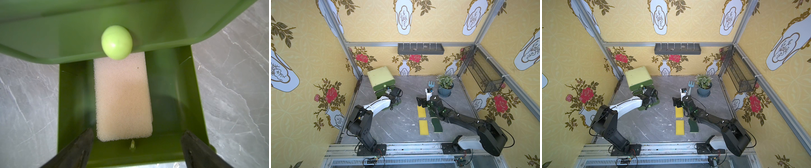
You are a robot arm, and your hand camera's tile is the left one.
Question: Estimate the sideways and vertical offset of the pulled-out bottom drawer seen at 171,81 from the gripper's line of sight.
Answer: 2.8 inches to the right, then 0.2 inches up

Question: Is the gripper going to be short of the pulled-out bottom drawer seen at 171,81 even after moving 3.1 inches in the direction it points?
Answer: Yes

